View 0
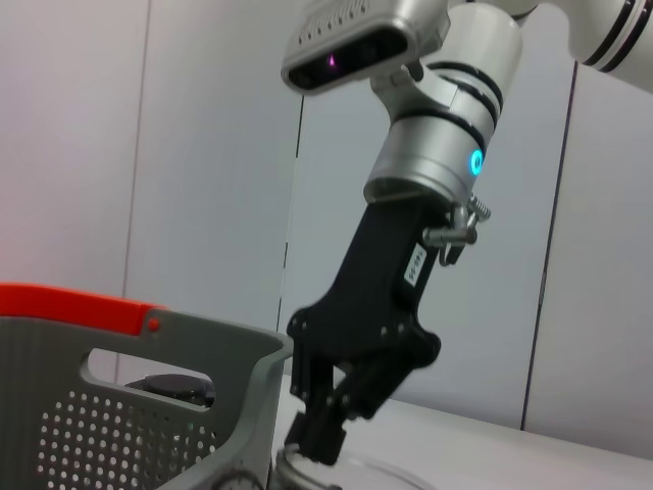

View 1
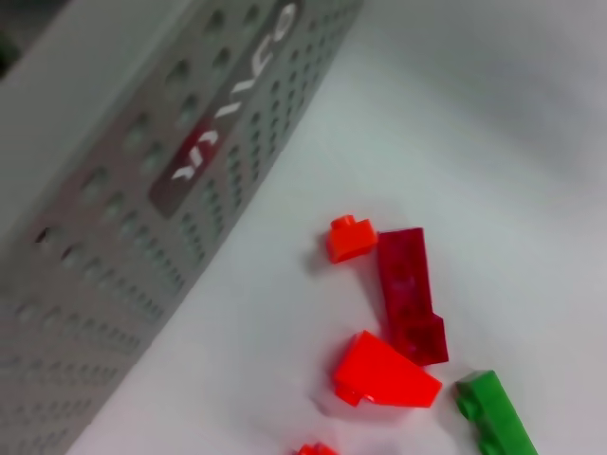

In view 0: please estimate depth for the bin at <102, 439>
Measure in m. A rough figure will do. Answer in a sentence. The camera is separated from the bin at <102, 439> by 0.45 m.
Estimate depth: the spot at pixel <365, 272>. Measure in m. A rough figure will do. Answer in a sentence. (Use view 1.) The spot at pixel <365, 272> is at a depth of 0.21 m.
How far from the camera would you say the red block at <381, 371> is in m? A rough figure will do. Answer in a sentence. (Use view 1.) In camera coordinates, the red block at <381, 371> has a depth of 0.19 m.
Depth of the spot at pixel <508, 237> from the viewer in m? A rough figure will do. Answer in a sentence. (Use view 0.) From the lens, the spot at pixel <508, 237> is about 0.86 m away.
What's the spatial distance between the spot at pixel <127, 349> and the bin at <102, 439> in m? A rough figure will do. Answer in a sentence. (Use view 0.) A string stretched from the spot at pixel <127, 349> to the bin at <102, 439> would measure 0.07 m.
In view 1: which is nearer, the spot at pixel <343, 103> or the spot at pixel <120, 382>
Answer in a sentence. Of the two, the spot at pixel <343, 103> and the spot at pixel <120, 382>, the one nearest the camera is the spot at pixel <120, 382>.
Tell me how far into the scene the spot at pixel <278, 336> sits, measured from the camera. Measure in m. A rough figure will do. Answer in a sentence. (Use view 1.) The spot at pixel <278, 336> has a depth from the camera of 0.21 m.
